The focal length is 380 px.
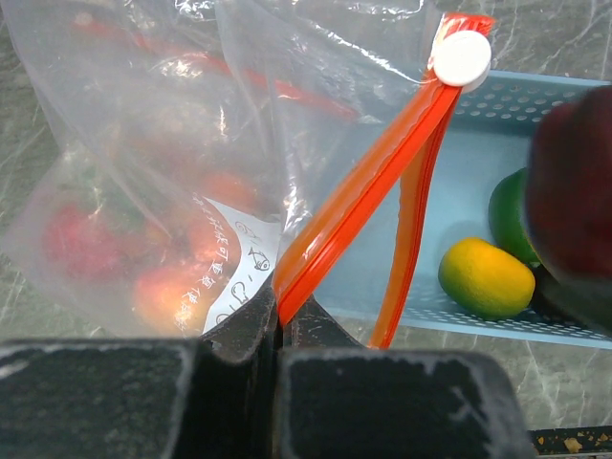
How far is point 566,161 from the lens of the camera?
140 millimetres

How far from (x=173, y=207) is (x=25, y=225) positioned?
6.48 inches

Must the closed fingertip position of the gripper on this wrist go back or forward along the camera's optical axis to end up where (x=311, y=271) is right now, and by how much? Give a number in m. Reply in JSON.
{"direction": "back", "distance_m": 0.040}

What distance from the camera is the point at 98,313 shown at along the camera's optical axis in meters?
0.37

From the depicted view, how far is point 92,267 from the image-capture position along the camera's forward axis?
0.37 meters

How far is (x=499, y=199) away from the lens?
0.33 metres

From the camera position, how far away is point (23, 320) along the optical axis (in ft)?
1.25

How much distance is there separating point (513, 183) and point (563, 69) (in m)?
0.16

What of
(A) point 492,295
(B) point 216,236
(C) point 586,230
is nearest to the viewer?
(C) point 586,230

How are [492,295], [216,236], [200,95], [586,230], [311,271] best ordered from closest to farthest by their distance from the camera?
[311,271], [586,230], [492,295], [216,236], [200,95]

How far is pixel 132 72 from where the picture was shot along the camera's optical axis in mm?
395

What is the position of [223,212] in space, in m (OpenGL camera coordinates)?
(-0.078, 0.018, -0.357)

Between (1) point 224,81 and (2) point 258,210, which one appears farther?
(1) point 224,81

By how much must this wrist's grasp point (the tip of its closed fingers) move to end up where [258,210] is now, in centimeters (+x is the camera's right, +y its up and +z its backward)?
(-4.5, 3.9, -20.7)

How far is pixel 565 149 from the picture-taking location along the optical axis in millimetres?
141

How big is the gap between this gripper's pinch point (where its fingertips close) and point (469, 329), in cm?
18.3

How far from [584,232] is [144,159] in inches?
14.42

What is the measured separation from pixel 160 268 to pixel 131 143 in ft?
0.44

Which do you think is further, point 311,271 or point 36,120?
point 36,120

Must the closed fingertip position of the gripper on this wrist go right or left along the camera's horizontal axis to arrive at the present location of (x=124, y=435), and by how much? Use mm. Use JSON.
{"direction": "left", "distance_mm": 18}

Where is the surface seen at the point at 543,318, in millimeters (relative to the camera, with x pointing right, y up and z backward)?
(212, -77, -329)

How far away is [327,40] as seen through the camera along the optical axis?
384mm

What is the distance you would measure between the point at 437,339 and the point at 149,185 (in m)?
0.32

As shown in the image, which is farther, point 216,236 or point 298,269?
point 216,236

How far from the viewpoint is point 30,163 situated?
39.8cm

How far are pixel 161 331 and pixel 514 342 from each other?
0.34 meters

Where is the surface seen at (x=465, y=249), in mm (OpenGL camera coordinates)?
(134, -14, -312)
